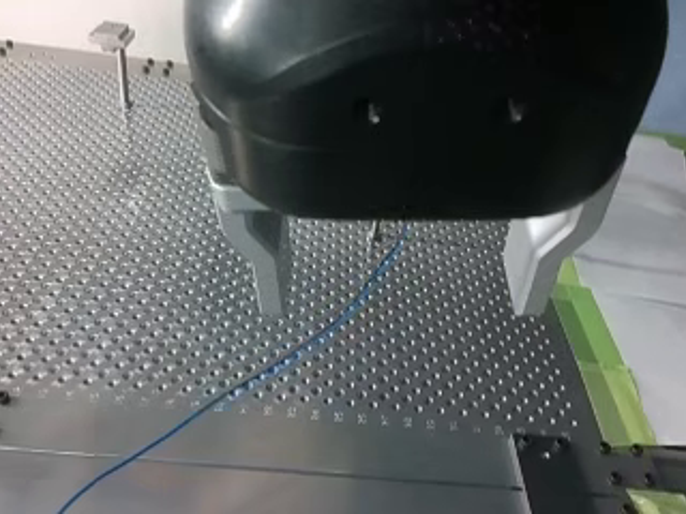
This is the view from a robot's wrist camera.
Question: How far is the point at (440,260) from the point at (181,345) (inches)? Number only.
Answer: 12.1

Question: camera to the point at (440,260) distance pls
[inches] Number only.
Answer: 28.9

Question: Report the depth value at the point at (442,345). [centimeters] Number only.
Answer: 62.8

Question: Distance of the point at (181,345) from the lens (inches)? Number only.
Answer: 23.0

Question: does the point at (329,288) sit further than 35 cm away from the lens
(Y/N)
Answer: Y

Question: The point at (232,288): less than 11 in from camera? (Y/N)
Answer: N

